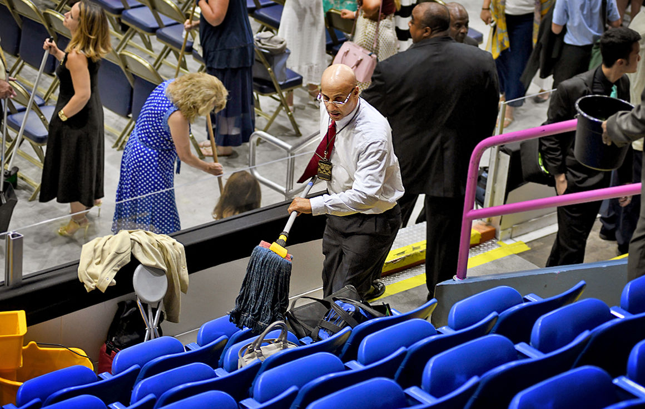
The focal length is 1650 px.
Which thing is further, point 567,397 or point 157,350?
point 157,350

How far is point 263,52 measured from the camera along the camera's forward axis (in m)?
13.6

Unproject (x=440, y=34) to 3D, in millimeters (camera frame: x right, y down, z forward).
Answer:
(632, -911, 8820)

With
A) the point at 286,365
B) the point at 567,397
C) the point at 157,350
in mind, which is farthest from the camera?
the point at 157,350

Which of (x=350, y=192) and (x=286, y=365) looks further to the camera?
(x=350, y=192)

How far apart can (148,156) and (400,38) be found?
5489 mm

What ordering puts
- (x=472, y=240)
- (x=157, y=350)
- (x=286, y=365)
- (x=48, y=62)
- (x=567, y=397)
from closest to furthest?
(x=567, y=397) < (x=286, y=365) < (x=157, y=350) < (x=472, y=240) < (x=48, y=62)

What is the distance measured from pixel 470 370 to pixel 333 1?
9.71m

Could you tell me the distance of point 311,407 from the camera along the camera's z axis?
16.6 ft

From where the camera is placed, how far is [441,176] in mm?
9141

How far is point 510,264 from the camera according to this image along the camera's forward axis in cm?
1088

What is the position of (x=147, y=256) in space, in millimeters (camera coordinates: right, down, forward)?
(-870, 257, 8195)

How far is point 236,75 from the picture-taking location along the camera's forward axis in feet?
43.3

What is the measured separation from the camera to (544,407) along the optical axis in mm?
4902

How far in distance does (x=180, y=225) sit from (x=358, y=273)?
4.64 feet

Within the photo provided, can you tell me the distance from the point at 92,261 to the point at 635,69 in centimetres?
322

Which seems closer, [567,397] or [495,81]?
[567,397]

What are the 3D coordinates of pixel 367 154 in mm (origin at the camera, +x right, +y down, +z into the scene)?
(199, -220, 7320)

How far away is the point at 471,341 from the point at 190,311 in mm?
3342

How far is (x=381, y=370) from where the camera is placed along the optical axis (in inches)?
236

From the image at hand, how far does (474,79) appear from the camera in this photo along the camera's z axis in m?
8.80

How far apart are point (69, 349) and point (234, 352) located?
3.89 feet

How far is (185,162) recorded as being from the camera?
31.4ft
